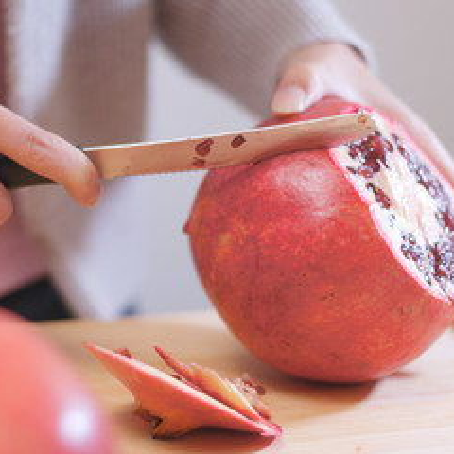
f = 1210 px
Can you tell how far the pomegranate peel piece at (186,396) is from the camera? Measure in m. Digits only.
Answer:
0.404
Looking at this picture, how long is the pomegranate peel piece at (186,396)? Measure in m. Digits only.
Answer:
0.074
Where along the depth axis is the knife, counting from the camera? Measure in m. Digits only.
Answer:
0.438
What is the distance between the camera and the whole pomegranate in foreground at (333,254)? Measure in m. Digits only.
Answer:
0.424
